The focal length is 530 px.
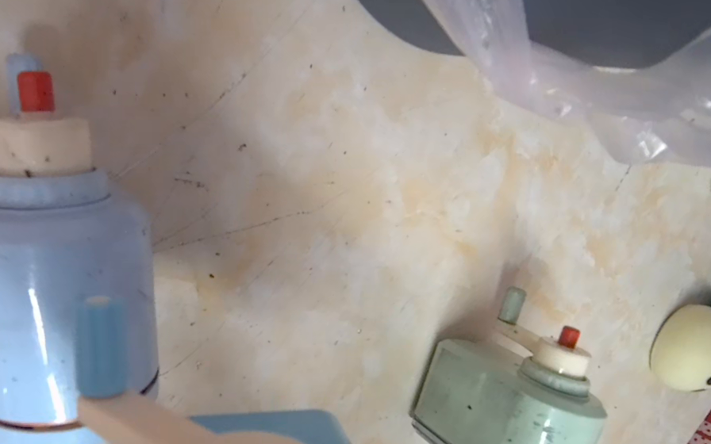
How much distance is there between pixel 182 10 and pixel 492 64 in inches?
4.55

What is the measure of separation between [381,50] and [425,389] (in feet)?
0.623

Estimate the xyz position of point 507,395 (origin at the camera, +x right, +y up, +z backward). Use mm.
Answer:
(78, -88, -302)

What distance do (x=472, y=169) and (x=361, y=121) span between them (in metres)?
0.085

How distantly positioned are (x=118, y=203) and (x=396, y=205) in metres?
0.183

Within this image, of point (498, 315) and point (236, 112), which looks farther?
point (498, 315)

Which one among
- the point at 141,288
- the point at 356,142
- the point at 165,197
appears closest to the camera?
the point at 141,288

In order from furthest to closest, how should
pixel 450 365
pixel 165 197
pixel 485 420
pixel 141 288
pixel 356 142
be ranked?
pixel 450 365 → pixel 485 420 → pixel 356 142 → pixel 165 197 → pixel 141 288

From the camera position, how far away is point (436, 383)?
33.6 centimetres

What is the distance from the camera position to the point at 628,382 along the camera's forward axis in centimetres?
50.9

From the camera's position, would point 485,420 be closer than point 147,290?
No

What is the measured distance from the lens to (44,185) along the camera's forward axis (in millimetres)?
123

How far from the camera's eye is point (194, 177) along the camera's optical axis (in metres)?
0.227

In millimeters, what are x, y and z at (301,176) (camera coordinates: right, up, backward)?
(-28, 20, -260)

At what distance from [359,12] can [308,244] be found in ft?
0.337

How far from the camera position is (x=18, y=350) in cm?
11.7

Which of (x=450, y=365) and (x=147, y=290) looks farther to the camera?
(x=450, y=365)

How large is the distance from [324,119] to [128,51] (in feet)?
0.314

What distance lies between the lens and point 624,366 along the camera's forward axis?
498 mm

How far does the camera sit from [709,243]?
0.521 metres

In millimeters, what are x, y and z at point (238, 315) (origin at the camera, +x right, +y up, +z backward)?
(-58, -44, -256)

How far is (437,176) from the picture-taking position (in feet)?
1.033

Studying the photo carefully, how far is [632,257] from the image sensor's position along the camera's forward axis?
17.93 inches
